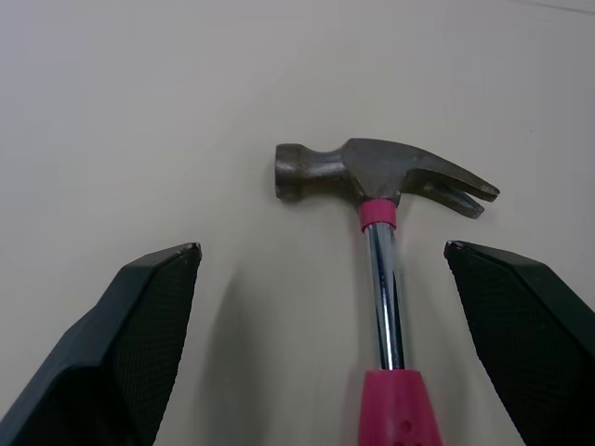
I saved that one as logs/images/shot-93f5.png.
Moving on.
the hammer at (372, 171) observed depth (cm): 13.1
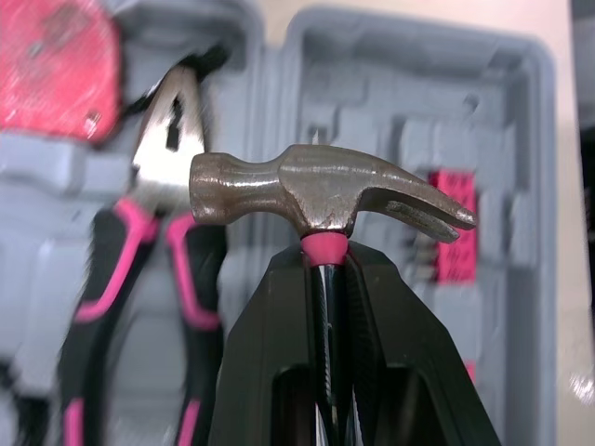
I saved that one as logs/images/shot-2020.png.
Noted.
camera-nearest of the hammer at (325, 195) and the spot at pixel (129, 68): hammer at (325, 195)
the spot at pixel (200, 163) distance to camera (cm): 9.7
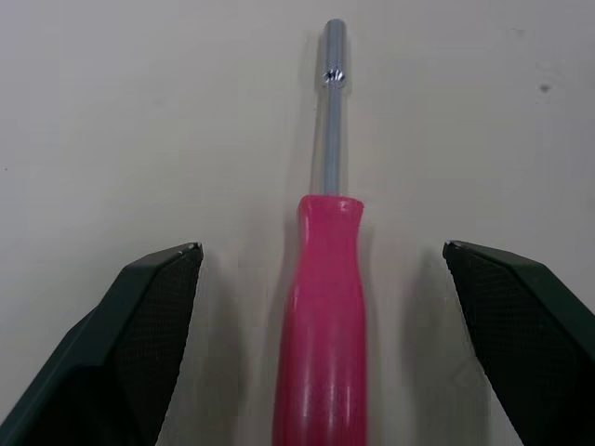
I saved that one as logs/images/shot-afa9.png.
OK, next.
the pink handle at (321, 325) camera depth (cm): 9.1
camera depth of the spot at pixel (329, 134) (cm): 12.9
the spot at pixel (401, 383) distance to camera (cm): 9.6
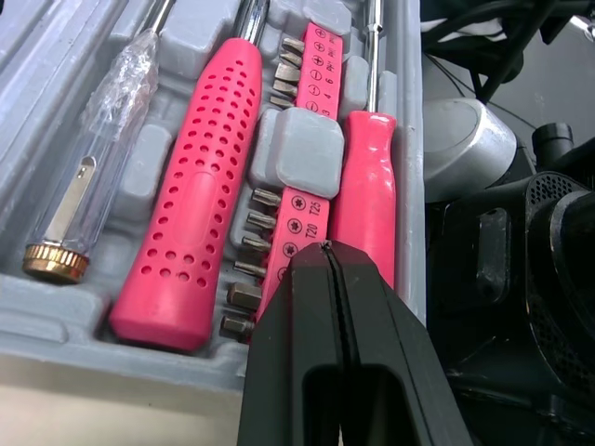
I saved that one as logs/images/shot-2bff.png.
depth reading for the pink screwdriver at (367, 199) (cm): 11.0
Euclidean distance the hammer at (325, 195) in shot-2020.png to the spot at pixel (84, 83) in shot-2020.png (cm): 10.9
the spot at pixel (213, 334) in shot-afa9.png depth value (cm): 10.1
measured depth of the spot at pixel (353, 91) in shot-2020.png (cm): 15.4
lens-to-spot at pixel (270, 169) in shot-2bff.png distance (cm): 10.7
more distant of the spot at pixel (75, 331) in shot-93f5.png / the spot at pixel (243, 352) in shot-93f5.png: spot at pixel (243, 352) in shot-93f5.png
